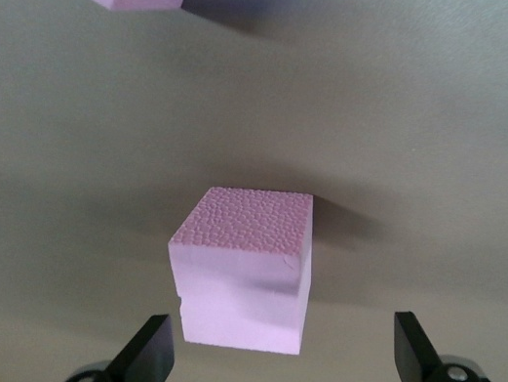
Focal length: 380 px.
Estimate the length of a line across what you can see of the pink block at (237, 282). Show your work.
True size ≈ 8.2 cm
Endpoints: (233, 347), (245, 189)
Size in the image = √((245 − 233)² + (347 − 189)²) = 158 px
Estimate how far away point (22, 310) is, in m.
0.287
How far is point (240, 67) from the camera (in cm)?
18.8
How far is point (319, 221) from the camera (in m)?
0.221
